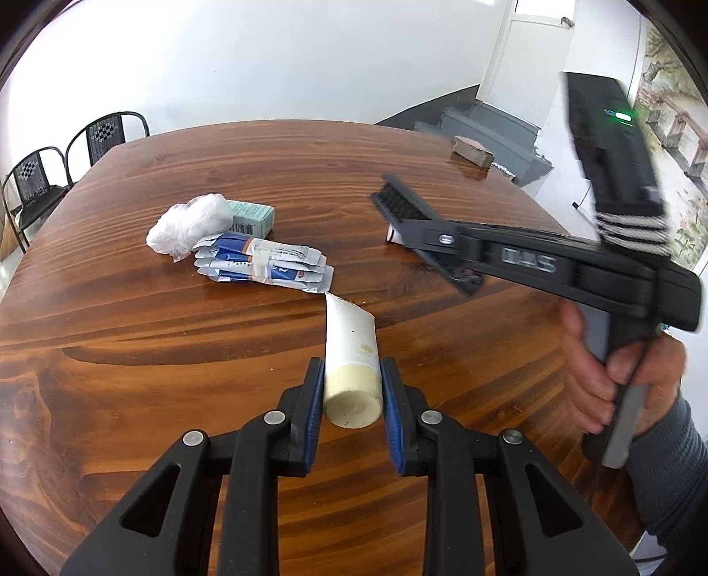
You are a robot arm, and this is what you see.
From where the picture was taken, the point at (382, 118) is about 1.619 meters away.
Looking at the point at (364, 334) and the point at (247, 136), what sits nearer the lens is the point at (364, 334).
By my estimate, the point at (174, 410) is 0.124 meters from the camera.
